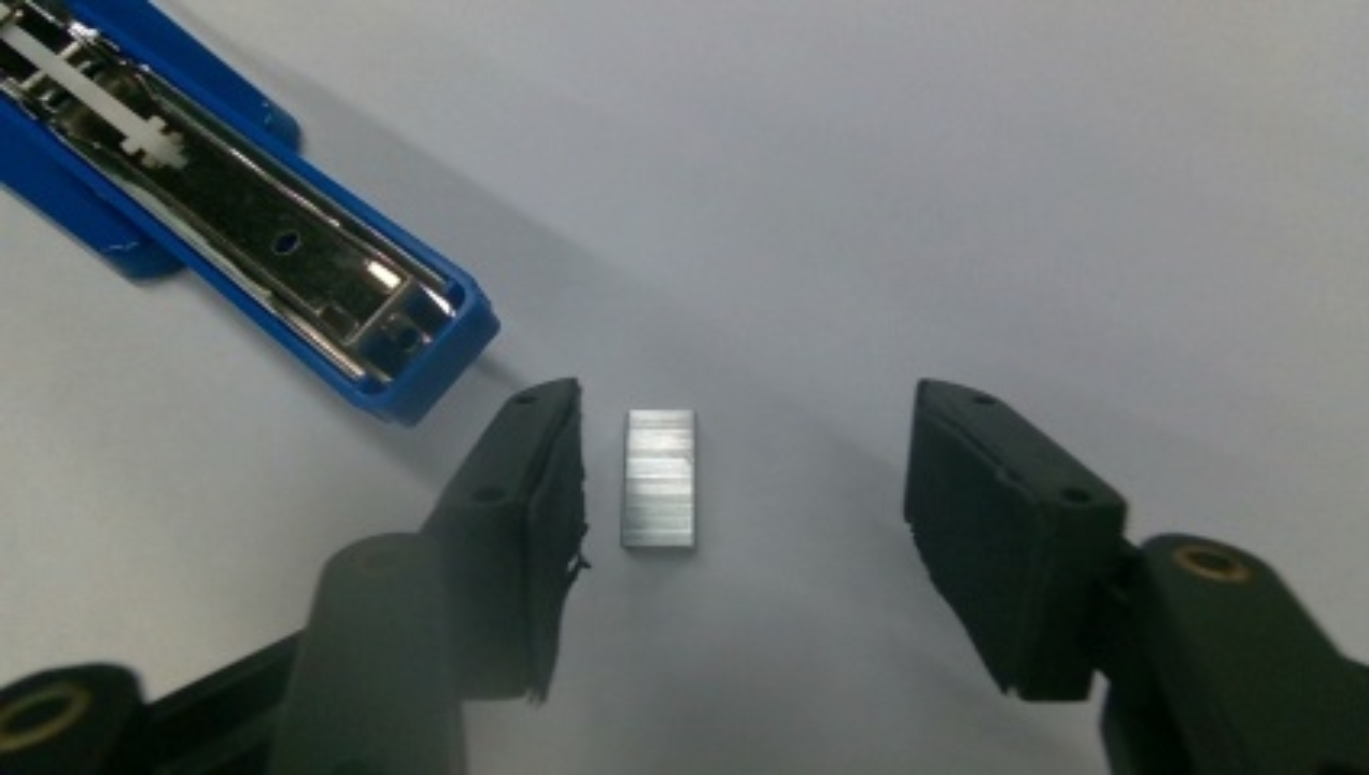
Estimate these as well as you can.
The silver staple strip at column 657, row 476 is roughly 12 mm across.
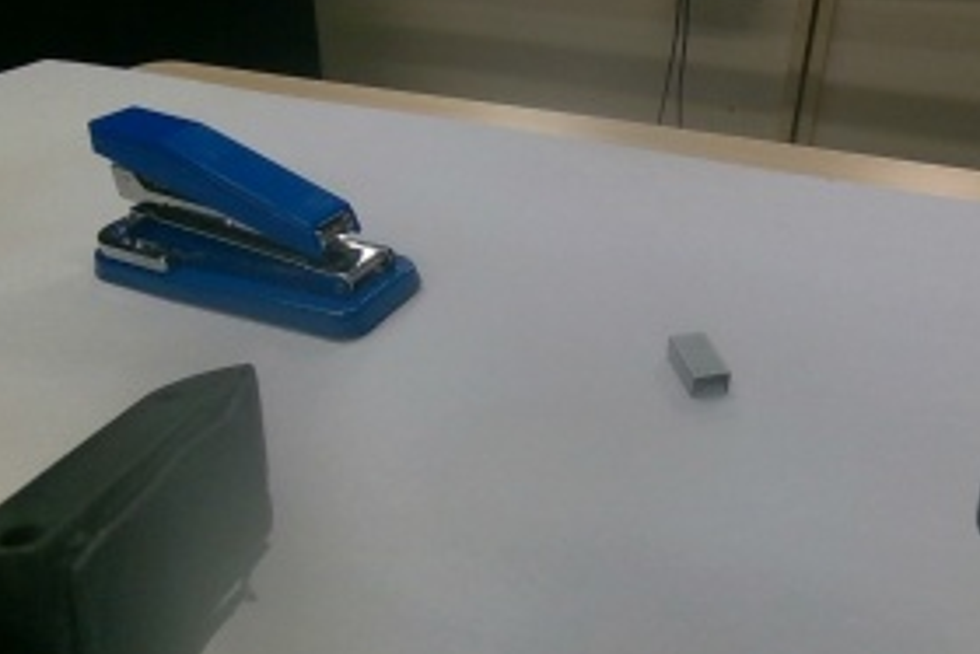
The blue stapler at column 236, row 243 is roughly 57 mm across.
